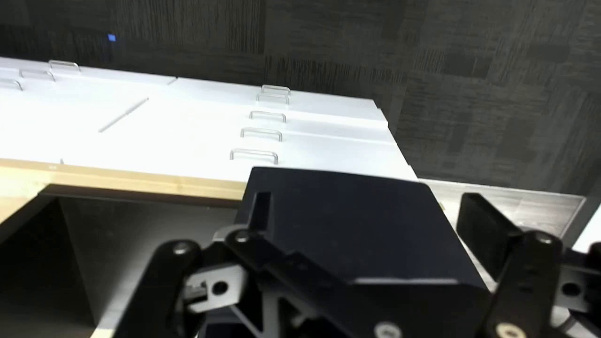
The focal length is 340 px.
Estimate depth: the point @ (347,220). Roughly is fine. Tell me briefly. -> 50 cm from the camera.
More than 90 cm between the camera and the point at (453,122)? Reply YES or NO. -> YES.
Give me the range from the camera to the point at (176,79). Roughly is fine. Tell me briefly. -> It's about 141 cm away.
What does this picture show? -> It shows a tilted, close-up view of black gripper parts and a dark, flat-faced object, with white drawer fronts, a light wooden edge and dark patterned flooring behind them.
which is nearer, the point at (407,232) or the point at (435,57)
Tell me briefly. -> The point at (407,232) is closer to the camera.
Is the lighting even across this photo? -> No, the white surfaces are so bright they look washed out, while the dark areas show little detail.
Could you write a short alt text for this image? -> A robot gripper with a dark, boxy object in front of white drawers with metal handles, above a dark patterned floor.
